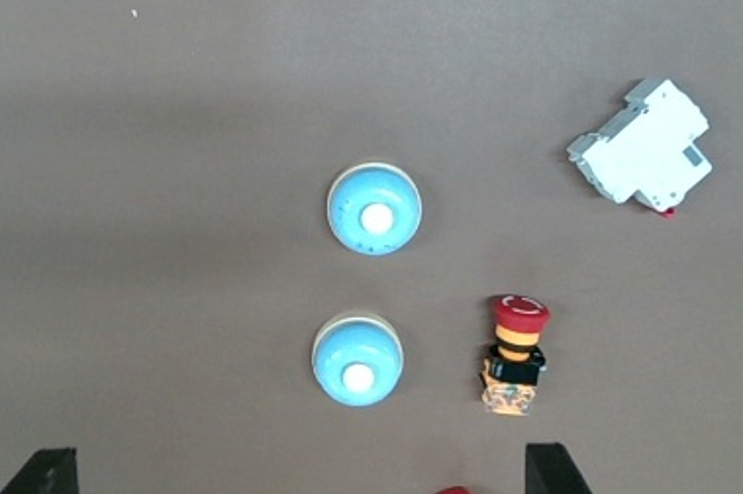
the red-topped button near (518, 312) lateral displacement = right 13 cm
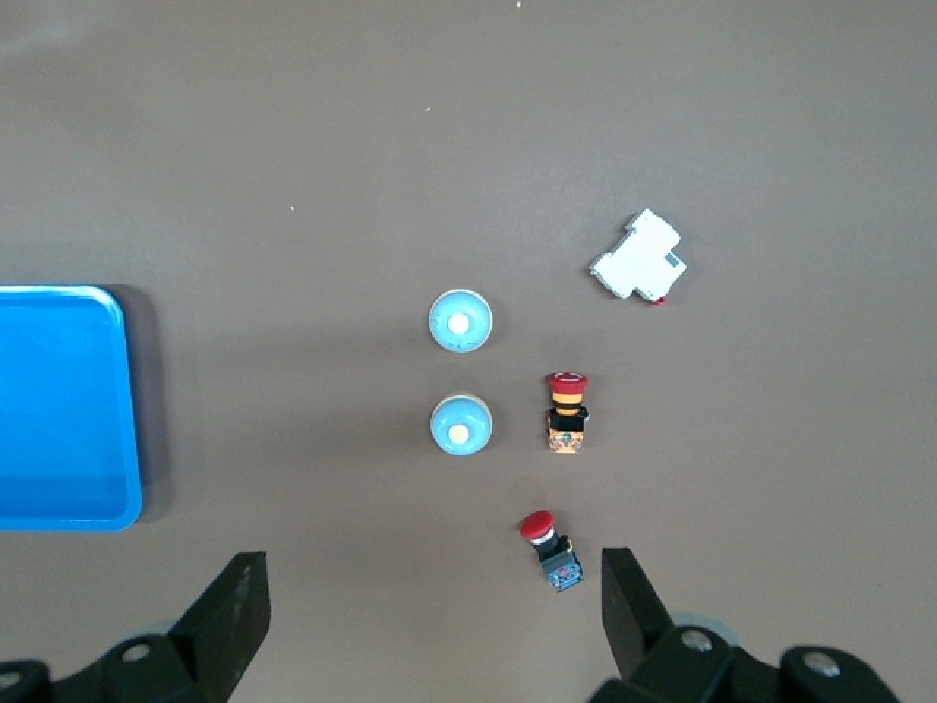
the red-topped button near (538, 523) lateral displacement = right 8 cm
